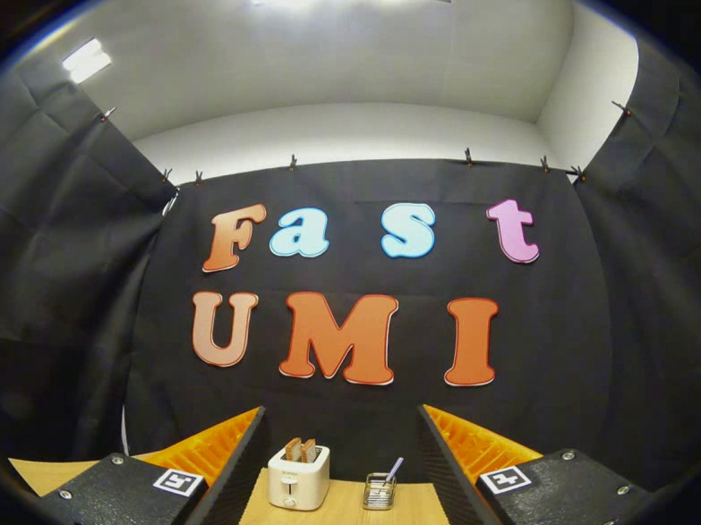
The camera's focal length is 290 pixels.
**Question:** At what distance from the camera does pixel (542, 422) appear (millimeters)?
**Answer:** 569 mm.

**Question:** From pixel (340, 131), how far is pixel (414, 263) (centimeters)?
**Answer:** 166.9 cm.

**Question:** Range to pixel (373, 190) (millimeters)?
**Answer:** 1111 mm.

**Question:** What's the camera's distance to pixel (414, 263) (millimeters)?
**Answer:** 899 mm.

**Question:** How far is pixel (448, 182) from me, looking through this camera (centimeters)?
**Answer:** 107.5 cm.

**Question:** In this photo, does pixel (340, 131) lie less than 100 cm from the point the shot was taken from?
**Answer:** No.

